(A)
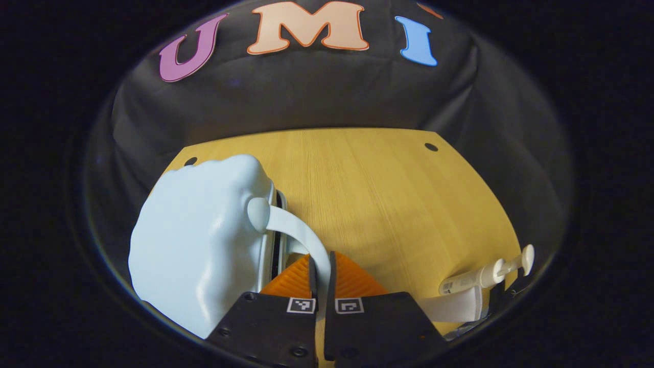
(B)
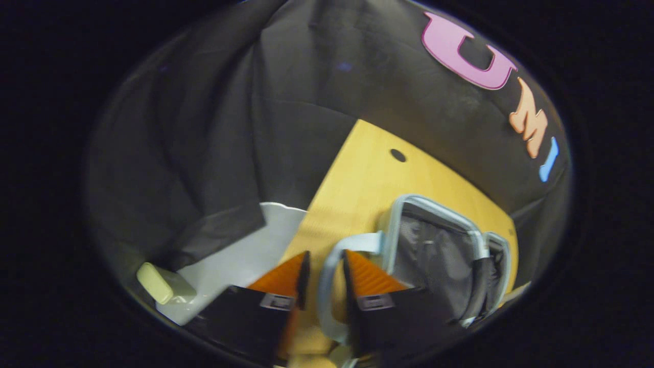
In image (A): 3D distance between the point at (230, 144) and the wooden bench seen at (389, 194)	52 cm.
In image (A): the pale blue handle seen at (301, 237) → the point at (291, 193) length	22 cm.
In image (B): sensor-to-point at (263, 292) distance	6 cm.
